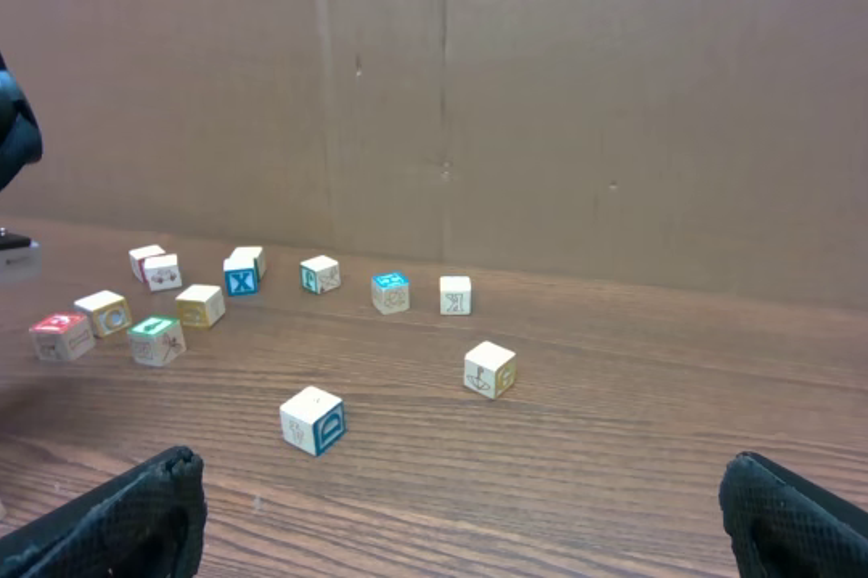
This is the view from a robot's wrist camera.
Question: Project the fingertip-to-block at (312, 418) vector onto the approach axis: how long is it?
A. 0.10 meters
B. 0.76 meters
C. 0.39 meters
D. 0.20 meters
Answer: D

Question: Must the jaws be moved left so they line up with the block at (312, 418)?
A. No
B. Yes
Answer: B

